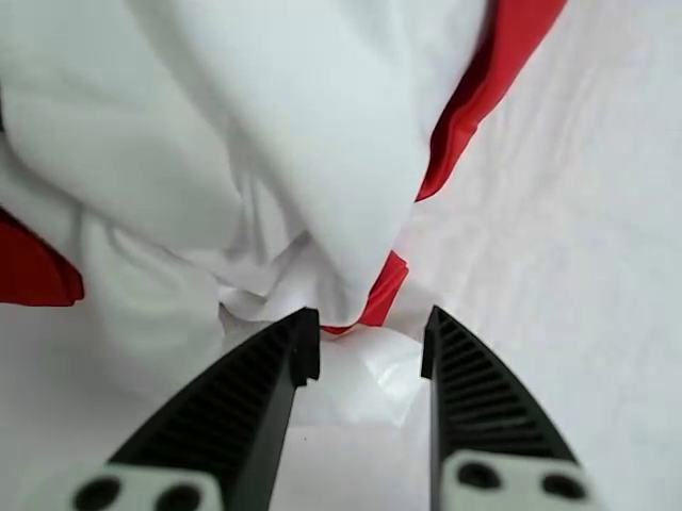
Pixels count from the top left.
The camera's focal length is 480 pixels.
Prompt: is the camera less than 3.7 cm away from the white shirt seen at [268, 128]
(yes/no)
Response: No.

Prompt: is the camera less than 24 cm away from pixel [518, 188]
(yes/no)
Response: Yes.

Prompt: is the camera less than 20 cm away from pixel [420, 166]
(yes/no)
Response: Yes.

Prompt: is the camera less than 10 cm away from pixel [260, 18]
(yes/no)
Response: Yes.

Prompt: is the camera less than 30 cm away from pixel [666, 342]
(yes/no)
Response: Yes.

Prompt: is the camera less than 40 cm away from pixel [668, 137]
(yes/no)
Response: Yes.

